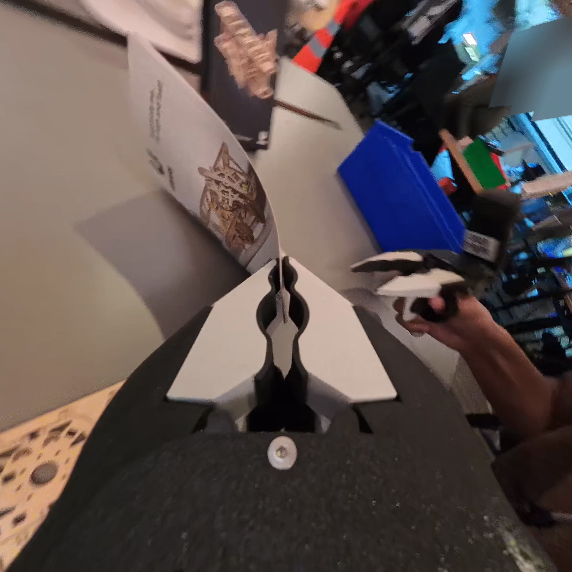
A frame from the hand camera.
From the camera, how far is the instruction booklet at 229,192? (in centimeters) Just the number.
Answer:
14.4
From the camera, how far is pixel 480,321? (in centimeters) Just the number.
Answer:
30.4
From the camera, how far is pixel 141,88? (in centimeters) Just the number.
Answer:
12.8
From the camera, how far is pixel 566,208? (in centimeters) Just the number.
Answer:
299.4
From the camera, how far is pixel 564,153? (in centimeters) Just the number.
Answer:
405.5
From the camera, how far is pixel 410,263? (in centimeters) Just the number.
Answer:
29.9
